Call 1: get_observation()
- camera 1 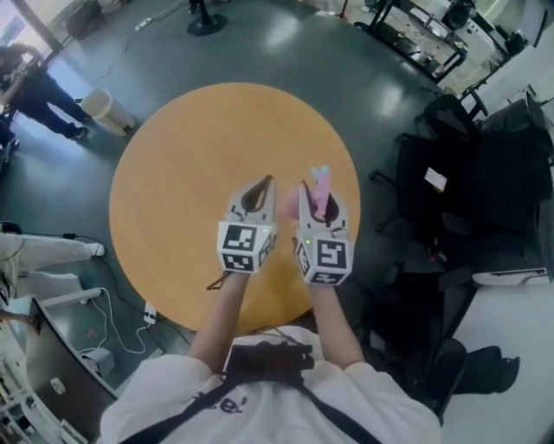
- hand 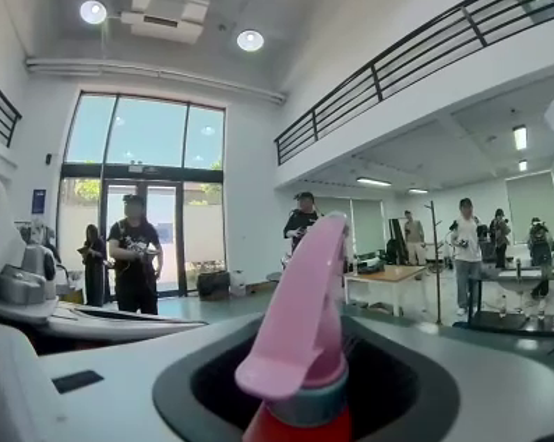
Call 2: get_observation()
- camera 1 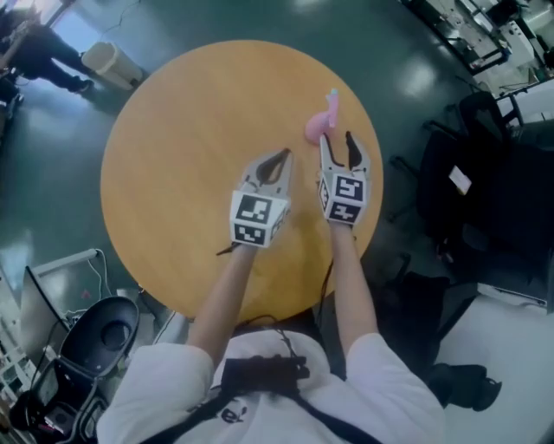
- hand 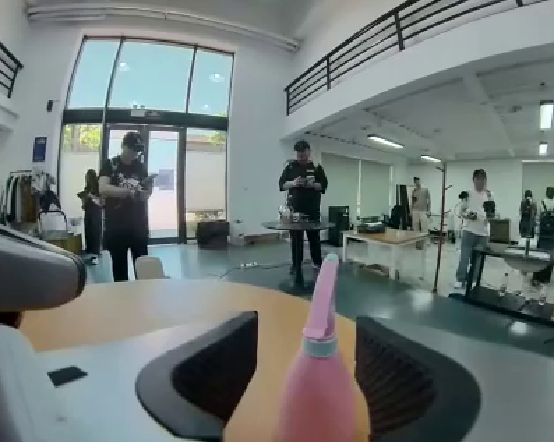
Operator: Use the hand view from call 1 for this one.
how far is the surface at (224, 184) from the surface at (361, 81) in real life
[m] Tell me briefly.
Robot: My estimate is 3.22 metres.
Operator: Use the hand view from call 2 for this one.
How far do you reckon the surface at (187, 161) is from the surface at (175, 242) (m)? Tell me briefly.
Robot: Close to 1.59 metres.
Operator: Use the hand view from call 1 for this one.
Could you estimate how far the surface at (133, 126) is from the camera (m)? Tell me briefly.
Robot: The camera is 3.83 metres from the surface at (133, 126).
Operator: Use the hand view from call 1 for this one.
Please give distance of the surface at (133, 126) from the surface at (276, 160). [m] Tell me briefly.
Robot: Estimated: 3.17 metres.
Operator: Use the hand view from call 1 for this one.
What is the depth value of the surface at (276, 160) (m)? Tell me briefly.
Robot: The depth is 4.86 metres.
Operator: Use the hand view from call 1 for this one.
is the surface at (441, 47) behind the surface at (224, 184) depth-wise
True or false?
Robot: False
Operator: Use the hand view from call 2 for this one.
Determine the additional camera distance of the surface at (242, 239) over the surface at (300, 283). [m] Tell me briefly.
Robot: The surface at (242, 239) is farther by 1.91 metres.
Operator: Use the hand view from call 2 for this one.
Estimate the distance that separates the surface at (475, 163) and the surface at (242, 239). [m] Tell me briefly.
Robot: I get 6.43 metres.
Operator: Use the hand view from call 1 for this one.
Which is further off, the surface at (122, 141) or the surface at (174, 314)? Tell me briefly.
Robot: The surface at (122, 141) lies farther out.
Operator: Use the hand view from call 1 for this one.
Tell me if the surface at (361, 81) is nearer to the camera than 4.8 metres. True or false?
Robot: True
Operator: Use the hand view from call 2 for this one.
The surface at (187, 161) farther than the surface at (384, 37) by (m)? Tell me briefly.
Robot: About 2.00 metres.
